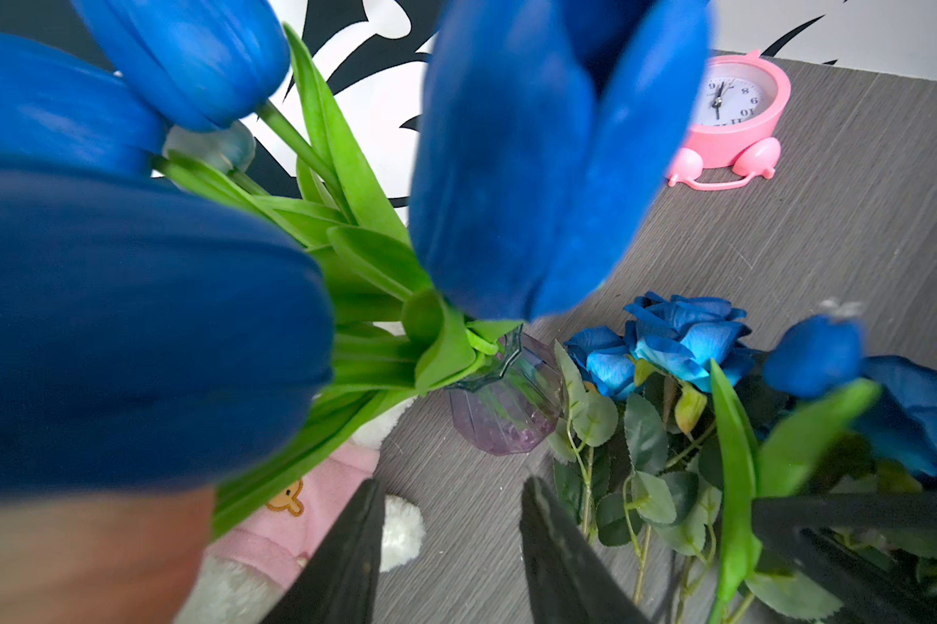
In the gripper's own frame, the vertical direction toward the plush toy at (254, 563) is down.
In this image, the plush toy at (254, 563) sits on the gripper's left.
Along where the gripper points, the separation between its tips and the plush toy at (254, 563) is 7.6 centimetres.
